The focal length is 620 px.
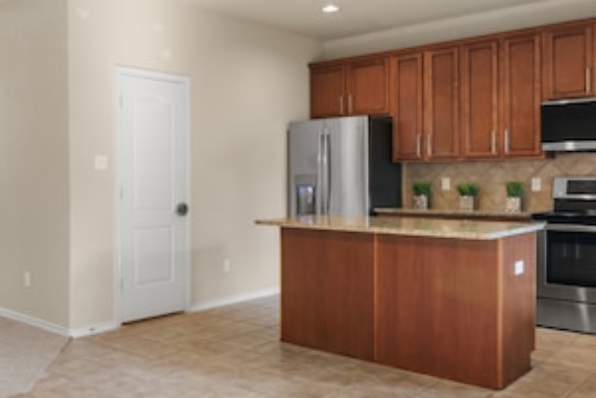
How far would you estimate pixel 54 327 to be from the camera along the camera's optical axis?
4.62m

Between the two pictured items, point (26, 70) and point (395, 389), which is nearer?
point (395, 389)

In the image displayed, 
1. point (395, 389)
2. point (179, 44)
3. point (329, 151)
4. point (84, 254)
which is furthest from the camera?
point (329, 151)

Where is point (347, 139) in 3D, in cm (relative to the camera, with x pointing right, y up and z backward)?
(45, 59, -629)

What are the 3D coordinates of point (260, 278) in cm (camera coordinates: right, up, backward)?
(-42, -82, -643)

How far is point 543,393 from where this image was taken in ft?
12.6

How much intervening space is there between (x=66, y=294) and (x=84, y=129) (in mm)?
1286

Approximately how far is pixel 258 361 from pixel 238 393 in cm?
65

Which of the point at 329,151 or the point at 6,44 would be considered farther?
the point at 329,151

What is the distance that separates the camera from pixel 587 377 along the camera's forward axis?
4.19 meters

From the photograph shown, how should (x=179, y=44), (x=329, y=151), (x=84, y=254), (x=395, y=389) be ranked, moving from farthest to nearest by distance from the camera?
(x=329, y=151), (x=179, y=44), (x=84, y=254), (x=395, y=389)

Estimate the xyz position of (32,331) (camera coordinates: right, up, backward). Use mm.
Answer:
(-2108, -1060, -4612)

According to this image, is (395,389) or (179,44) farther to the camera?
(179,44)

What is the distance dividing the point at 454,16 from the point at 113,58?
11.4 feet

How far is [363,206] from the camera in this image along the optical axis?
20.5ft

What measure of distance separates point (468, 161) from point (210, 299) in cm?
287

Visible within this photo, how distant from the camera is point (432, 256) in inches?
157

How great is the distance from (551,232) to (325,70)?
2838 mm

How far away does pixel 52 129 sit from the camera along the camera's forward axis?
4.59 metres

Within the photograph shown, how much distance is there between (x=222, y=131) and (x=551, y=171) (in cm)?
301

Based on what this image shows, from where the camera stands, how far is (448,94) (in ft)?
20.4

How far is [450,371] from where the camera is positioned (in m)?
3.96

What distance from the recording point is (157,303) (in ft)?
17.2
